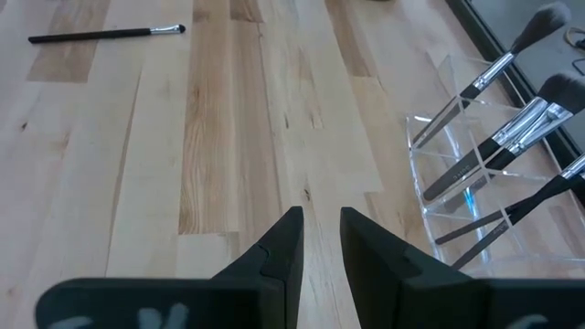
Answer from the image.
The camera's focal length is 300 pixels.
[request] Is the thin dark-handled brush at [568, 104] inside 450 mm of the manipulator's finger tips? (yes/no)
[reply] Yes.
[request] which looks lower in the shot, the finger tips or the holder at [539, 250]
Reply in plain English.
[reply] The holder at [539, 250] is lower in the shot.
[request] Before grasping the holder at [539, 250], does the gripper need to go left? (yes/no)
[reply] No.
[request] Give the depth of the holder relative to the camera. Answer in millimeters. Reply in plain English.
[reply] That's 271 mm.
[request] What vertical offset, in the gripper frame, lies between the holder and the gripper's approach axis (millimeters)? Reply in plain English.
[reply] Go 113 mm down.
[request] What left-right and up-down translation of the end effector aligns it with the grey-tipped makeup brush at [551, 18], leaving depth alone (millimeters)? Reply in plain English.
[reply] 192 mm right and 83 mm up.
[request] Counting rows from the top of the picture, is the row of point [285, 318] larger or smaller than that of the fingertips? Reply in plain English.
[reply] The row number is larger for point [285, 318].
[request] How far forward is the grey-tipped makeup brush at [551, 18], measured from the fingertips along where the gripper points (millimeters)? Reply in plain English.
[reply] I'd say 162 mm.
